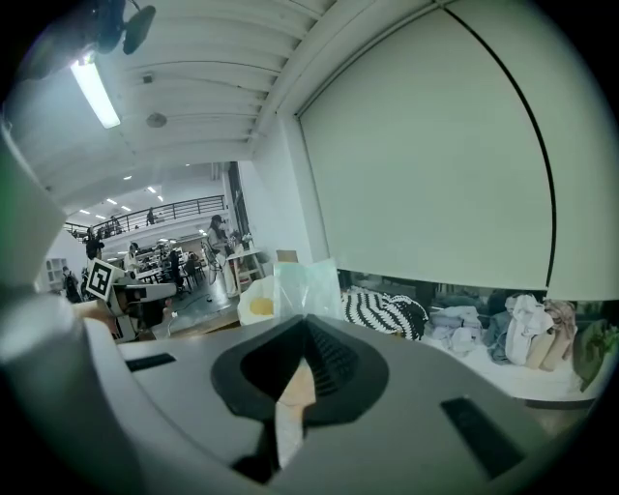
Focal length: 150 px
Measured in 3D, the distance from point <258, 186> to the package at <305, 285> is 262.5 centimeters.
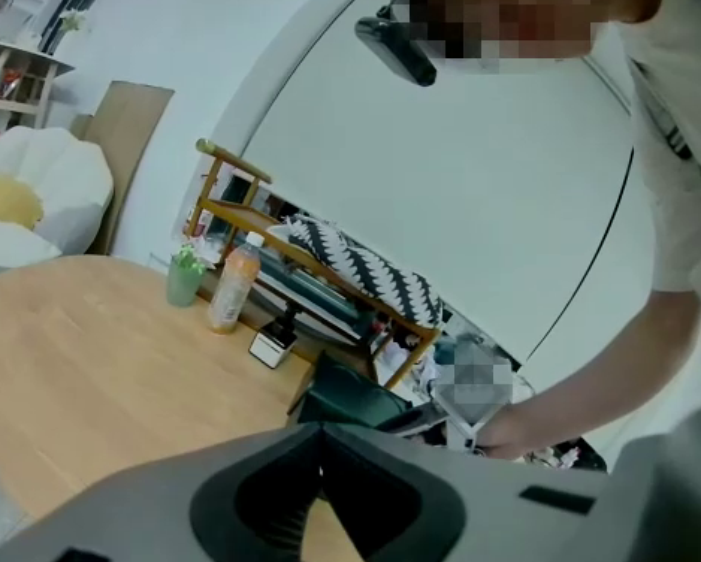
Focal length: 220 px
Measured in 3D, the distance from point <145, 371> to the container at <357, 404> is 36.2 centimeters.
